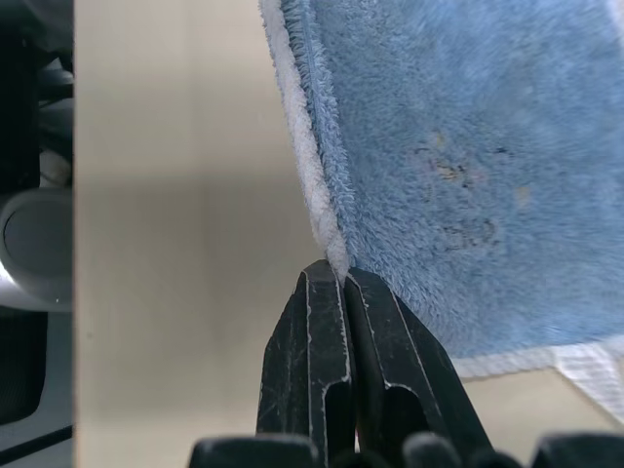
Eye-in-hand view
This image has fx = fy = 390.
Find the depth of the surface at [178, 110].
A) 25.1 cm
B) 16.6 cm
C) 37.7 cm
B)
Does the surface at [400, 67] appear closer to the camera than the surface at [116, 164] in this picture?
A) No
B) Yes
B)
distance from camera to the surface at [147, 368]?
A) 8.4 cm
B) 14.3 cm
B)
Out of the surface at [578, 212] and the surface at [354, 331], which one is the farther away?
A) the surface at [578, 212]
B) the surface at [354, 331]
A)
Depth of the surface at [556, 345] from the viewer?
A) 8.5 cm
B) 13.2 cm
B)
